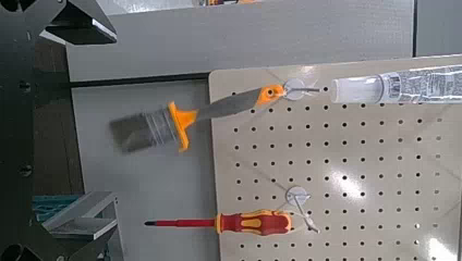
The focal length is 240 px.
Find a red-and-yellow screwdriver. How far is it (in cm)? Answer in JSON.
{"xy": [265, 222], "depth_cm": 30.5}
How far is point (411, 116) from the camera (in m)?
0.37
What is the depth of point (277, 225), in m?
0.30
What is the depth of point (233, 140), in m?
0.39
